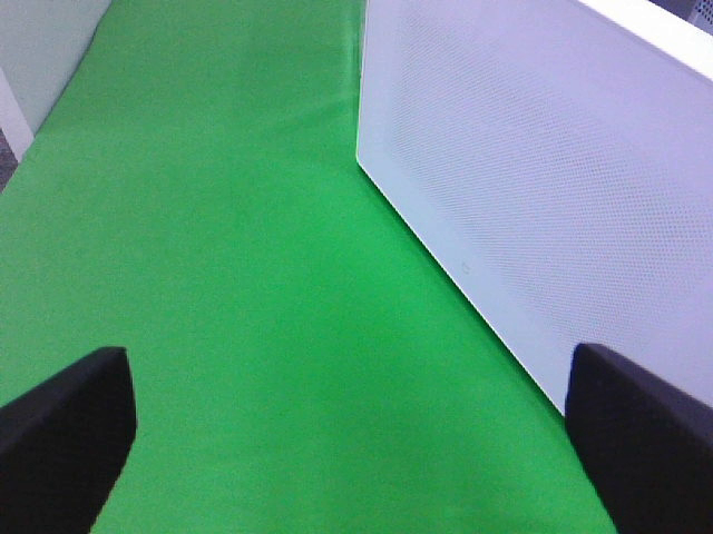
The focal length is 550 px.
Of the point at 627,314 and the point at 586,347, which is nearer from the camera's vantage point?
the point at 586,347

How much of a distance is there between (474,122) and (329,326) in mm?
186

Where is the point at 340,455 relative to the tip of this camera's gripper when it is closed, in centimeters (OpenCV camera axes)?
(-0.9, 10.8, 24.2)

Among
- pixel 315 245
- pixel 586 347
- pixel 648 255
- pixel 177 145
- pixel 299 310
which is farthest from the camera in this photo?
pixel 177 145

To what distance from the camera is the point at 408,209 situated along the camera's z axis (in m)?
0.484

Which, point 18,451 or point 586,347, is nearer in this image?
point 18,451

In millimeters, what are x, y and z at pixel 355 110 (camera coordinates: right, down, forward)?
(2, -148, 615)

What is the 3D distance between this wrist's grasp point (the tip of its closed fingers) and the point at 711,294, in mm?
207

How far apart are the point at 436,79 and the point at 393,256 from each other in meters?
0.158

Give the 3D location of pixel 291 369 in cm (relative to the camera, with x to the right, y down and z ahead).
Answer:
(-4.6, 9.3, 40.2)

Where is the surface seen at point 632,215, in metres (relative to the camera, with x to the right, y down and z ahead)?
(0.138, -0.014, 0.275)

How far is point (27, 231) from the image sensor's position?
0.484 m

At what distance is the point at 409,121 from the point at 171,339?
0.248 metres

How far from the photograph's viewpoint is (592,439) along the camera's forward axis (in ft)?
0.367

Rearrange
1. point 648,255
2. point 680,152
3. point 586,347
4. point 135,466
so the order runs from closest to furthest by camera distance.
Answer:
point 586,347, point 680,152, point 648,255, point 135,466

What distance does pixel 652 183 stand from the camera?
0.848 ft

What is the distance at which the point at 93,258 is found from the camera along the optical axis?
46.7 cm

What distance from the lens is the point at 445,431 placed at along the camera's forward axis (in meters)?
0.375

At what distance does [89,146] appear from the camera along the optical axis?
1.846 ft

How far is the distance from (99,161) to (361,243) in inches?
10.92

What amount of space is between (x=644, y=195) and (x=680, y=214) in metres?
0.019

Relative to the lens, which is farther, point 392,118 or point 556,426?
point 392,118

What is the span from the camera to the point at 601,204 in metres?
0.290

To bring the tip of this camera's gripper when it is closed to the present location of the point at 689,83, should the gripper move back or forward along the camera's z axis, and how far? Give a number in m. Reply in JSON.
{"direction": "forward", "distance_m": 0.107}

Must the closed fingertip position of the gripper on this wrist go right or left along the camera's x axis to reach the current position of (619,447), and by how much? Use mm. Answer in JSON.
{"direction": "right", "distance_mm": 49}

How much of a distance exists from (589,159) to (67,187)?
1.503 feet

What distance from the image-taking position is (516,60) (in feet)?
1.016
